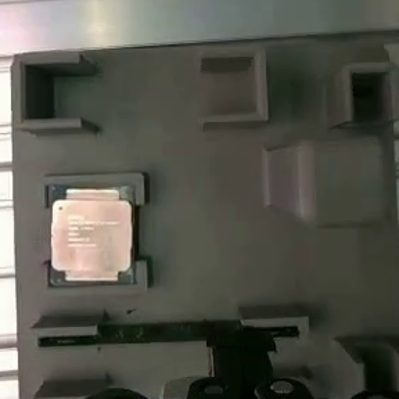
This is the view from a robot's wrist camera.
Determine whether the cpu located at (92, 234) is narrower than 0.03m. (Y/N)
N
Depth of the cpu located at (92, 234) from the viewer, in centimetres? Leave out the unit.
29.5
